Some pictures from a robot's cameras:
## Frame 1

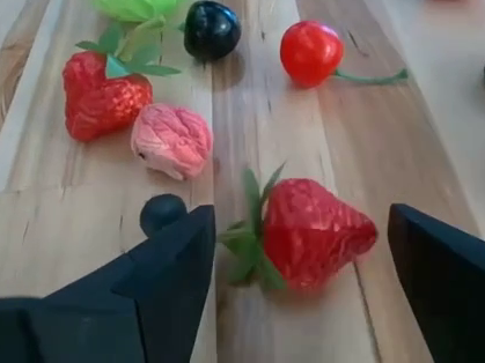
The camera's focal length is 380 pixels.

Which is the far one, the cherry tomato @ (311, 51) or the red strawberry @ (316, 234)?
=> The cherry tomato
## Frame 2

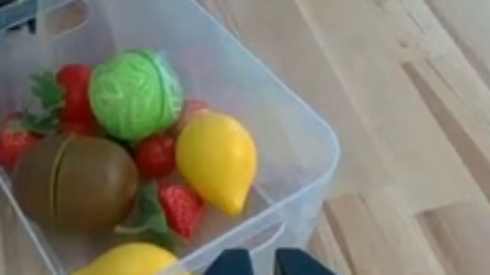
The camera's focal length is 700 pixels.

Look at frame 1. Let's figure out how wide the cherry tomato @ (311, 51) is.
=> 1.0 in
